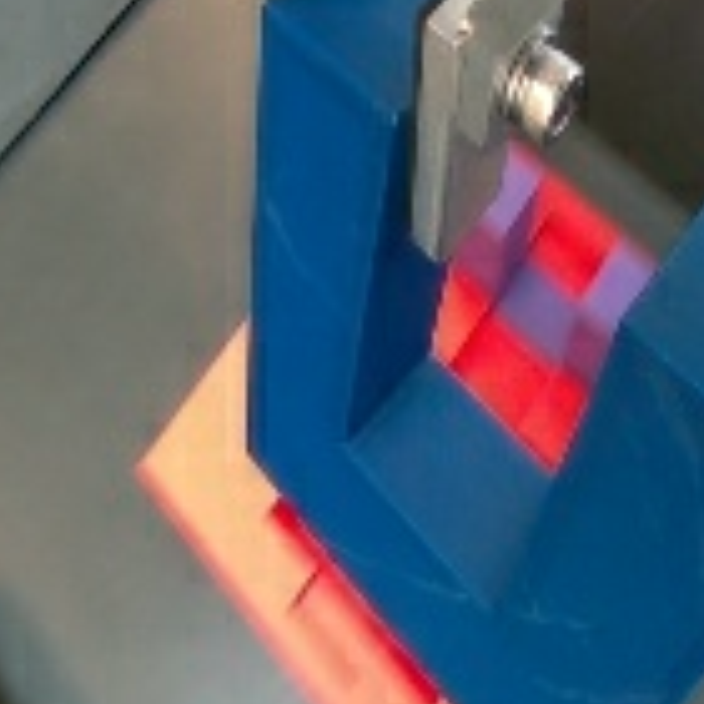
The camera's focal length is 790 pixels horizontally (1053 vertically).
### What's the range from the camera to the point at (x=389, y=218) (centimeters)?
I'd say 13.2 cm.

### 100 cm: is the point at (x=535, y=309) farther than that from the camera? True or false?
False

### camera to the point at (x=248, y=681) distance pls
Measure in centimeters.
The camera is 41.8 cm from the point at (x=248, y=681).

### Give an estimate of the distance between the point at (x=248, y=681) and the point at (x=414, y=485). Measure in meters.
I'd say 0.287 m.

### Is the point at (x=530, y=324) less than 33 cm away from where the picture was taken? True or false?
False

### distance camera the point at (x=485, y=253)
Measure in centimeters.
Approximately 37.4 cm.

